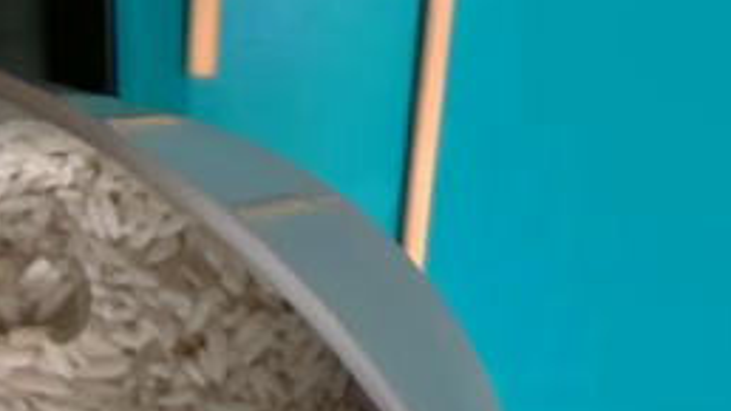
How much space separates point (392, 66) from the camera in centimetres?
24.0

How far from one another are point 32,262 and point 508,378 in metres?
0.197

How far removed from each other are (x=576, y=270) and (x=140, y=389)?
192 millimetres

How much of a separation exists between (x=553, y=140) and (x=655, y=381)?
0.339 feet

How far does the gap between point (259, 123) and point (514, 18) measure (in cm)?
7.2

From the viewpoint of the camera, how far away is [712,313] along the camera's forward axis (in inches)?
12.07

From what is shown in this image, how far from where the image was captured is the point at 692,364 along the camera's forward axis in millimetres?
312

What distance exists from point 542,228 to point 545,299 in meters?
0.024

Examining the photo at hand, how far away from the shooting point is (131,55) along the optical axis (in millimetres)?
213

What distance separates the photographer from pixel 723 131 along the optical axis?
0.281 metres

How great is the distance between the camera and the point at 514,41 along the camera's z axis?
0.815 ft

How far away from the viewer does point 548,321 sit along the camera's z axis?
285 millimetres

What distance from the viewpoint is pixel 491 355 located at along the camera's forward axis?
0.281 metres

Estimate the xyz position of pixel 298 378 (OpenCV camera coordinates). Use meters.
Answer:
(-0.007, 0.020, 0.110)

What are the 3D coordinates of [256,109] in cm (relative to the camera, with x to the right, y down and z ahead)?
(-2.5, -2.3, 23.4)

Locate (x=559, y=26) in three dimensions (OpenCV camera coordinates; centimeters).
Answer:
(5.4, -4.9, 25.1)

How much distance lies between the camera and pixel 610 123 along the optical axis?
0.267 metres
